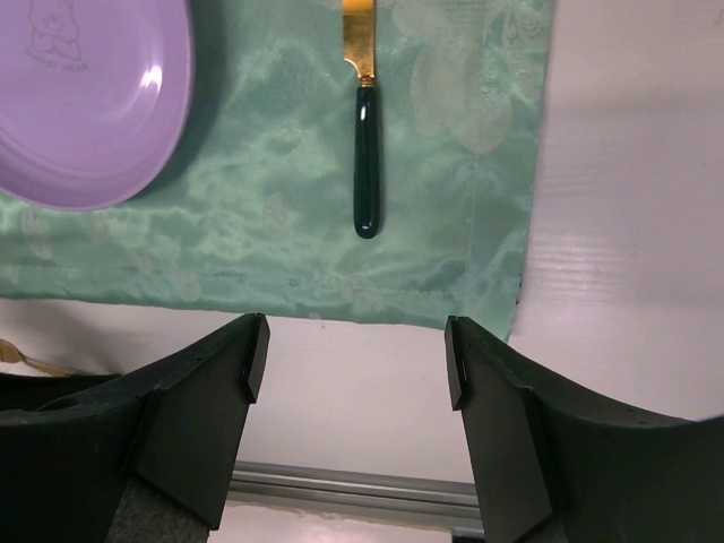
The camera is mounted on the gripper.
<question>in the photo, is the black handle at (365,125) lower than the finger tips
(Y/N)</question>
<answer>N</answer>
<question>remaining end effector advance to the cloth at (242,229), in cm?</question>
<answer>11.3</answer>
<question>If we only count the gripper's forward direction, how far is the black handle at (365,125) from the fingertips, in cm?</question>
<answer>12.3</answer>
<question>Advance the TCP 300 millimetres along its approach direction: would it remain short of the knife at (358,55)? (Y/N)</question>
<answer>N</answer>
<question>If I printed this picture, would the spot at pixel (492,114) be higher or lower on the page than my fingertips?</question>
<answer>higher</answer>
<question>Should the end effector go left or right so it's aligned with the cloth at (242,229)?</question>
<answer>left</answer>
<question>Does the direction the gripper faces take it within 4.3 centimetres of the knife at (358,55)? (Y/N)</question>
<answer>Y</answer>
